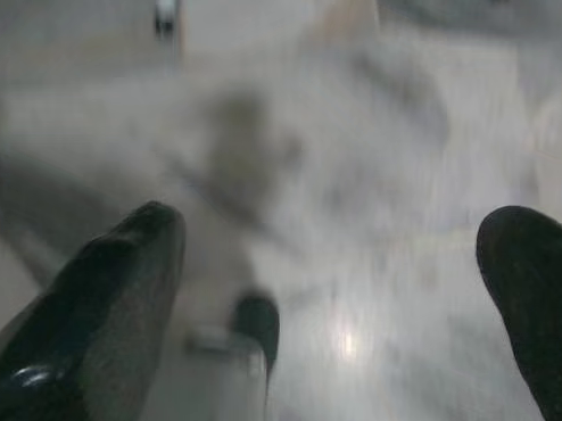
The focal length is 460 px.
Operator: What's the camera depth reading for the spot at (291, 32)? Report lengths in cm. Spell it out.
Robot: Sixty-seven centimetres.
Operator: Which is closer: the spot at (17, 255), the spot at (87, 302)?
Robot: The spot at (87, 302).
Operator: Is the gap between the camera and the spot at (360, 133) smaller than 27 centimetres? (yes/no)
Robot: No.
